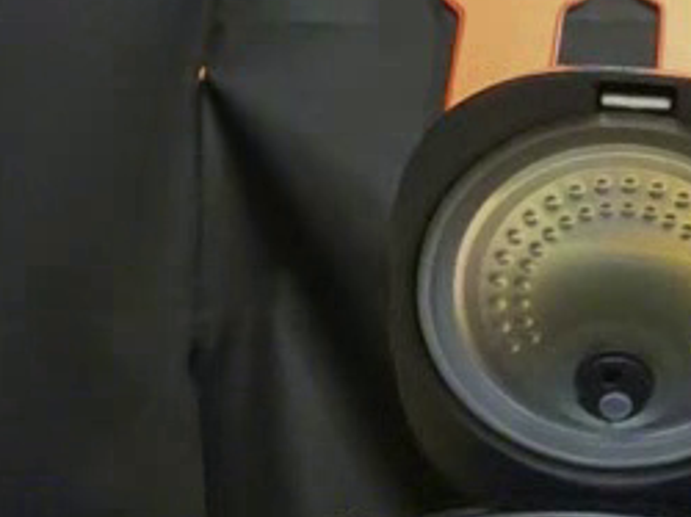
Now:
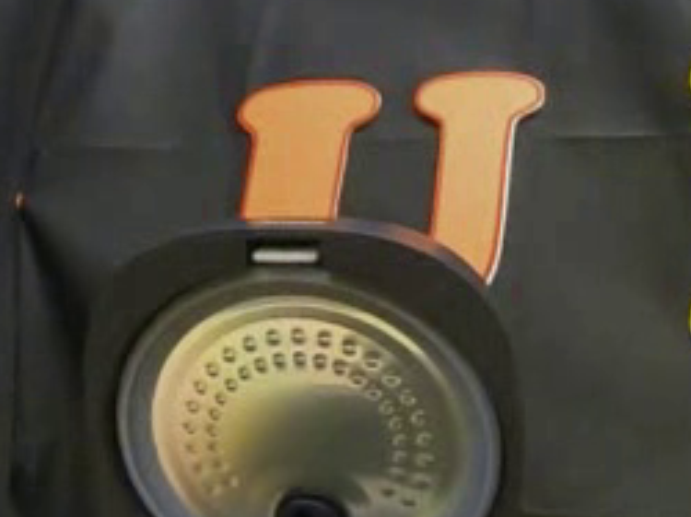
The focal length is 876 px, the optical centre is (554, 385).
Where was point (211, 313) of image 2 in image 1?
[540, 159]
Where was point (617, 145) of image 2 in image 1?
out of view
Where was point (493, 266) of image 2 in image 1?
out of view
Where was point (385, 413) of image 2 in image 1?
out of view
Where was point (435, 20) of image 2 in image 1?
out of view
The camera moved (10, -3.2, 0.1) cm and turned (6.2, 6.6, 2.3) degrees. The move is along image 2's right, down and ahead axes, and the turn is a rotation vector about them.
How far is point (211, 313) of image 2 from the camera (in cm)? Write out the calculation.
In image 1: (540, 159)
Lens distortion: too large to triangulate
Estimated depth: about 36.4 cm
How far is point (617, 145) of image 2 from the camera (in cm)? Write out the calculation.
In image 1: out of view, so can't triangulate
Estimated depth: about 70.4 cm
